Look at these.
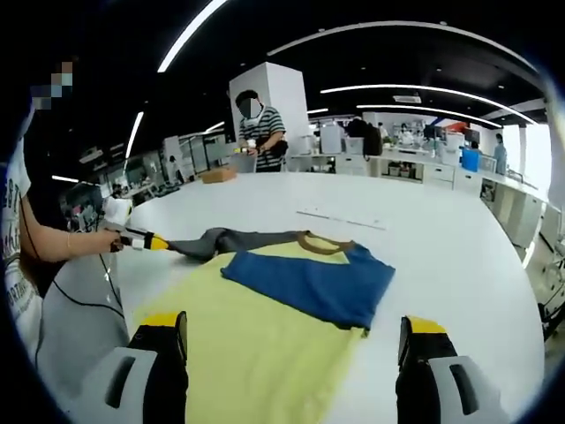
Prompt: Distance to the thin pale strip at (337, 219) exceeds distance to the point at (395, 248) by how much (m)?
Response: 0.16 metres.

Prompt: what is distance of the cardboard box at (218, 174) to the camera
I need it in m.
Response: 1.37 metres.

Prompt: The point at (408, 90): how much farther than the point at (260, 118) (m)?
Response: 2.01 metres.

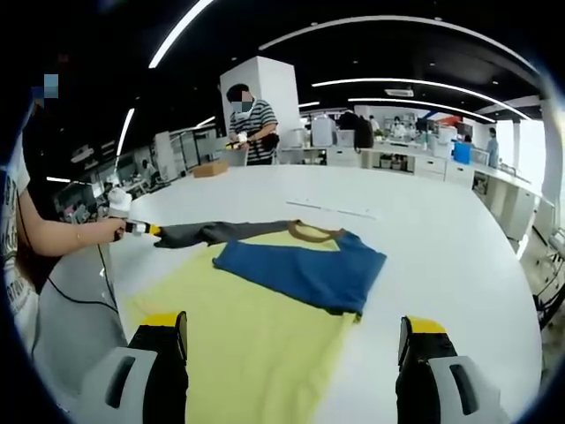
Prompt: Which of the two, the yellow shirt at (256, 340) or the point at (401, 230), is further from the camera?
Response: The point at (401, 230).

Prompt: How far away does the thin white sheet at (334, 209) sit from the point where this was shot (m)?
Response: 0.54 metres.

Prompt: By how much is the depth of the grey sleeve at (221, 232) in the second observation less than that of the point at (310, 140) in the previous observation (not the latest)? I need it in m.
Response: 2.14 metres.

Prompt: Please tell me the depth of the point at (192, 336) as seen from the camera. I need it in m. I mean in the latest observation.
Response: 0.21 metres.

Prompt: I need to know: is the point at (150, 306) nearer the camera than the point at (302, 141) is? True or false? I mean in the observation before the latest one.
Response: True.

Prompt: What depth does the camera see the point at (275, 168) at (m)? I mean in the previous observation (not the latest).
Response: 1.62 metres.

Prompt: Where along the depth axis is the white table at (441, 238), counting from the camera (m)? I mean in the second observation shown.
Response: 0.34 metres.

